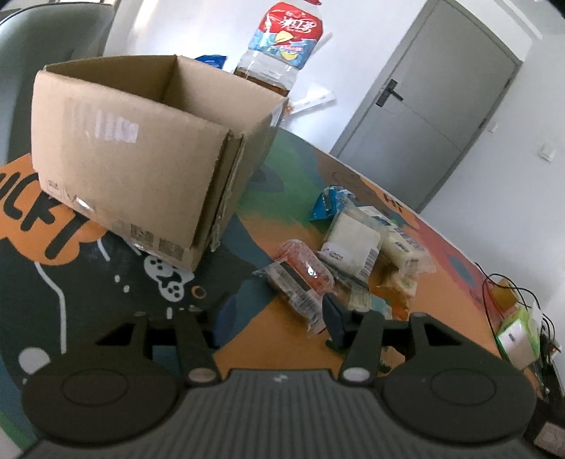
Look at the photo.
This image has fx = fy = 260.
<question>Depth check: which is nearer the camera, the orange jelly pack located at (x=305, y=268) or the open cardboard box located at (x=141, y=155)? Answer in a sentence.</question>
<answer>Between the orange jelly pack located at (x=305, y=268) and the open cardboard box located at (x=141, y=155), the one more in the foreground is the open cardboard box.</answer>
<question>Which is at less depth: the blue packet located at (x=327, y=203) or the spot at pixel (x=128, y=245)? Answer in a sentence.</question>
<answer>In the depth comparison of the blue packet located at (x=327, y=203) and the spot at pixel (x=128, y=245), the closer one is the spot at pixel (x=128, y=245).</answer>
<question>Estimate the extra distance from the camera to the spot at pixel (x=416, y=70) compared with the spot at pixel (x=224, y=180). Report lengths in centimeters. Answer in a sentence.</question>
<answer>Compared with the spot at pixel (x=224, y=180), the spot at pixel (x=416, y=70) is farther from the lens by 125.7 centimetres.</answer>
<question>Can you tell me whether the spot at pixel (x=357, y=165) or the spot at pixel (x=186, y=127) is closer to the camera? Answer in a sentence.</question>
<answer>Between the spot at pixel (x=357, y=165) and the spot at pixel (x=186, y=127), the one more in the foreground is the spot at pixel (x=186, y=127).</answer>
